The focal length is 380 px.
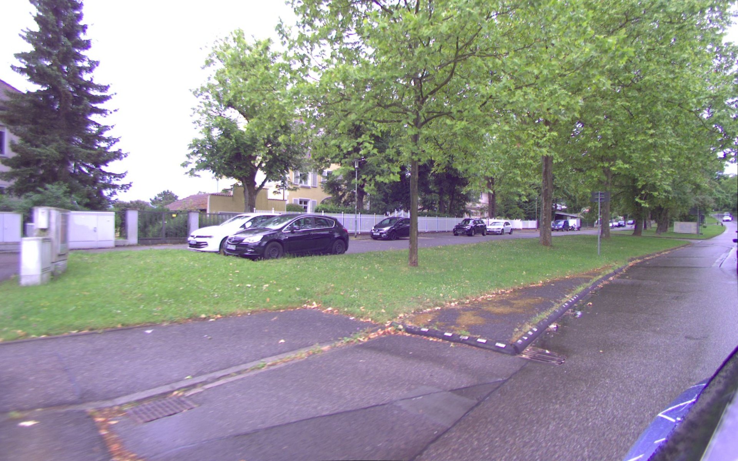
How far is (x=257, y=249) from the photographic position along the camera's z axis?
433 inches

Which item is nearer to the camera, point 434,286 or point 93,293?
point 93,293

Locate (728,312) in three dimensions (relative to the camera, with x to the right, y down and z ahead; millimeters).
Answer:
(6431, 1462, 6729)

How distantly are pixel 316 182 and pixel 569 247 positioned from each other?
25203 mm

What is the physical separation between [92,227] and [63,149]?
4.16m

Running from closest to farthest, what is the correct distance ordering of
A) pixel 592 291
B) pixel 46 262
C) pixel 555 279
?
1. pixel 46 262
2. pixel 592 291
3. pixel 555 279

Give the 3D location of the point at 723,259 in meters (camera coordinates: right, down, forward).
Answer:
(16.01, 1.45, 17.00)

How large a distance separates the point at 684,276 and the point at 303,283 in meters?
11.5

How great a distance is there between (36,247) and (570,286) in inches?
454

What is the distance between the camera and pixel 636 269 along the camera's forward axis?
1360 centimetres

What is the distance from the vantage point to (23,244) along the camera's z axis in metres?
7.19

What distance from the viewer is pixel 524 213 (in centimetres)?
5457

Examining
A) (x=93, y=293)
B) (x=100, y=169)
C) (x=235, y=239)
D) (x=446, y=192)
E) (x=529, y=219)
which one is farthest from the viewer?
(x=529, y=219)

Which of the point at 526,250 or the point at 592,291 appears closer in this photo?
the point at 592,291

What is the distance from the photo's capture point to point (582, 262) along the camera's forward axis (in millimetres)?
13224

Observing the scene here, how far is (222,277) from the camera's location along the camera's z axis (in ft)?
27.0

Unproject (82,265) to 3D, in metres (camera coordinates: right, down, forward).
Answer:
(-6.99, 0.95, 9.48)

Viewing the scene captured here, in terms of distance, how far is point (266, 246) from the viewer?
1119 centimetres

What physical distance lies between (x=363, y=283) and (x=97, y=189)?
15.1 meters

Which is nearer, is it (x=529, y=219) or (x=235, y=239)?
(x=235, y=239)

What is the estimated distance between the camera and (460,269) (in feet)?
35.5

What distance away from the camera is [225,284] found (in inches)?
303

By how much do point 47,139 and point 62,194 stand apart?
2398 millimetres
